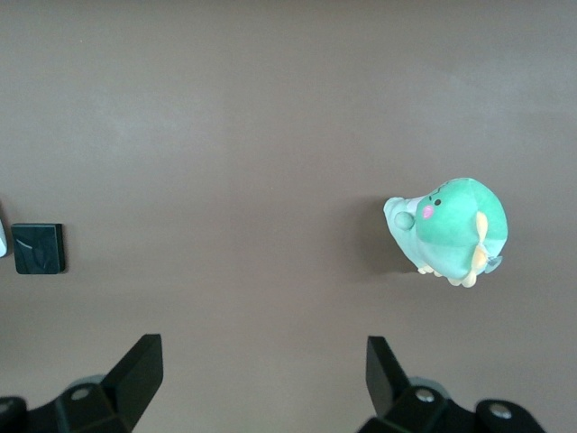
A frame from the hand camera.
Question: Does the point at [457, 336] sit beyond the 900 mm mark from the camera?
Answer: no

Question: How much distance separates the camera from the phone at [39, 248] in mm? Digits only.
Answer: 564

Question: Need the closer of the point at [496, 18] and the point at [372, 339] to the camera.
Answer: point at [372, 339]

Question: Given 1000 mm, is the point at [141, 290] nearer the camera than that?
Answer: yes

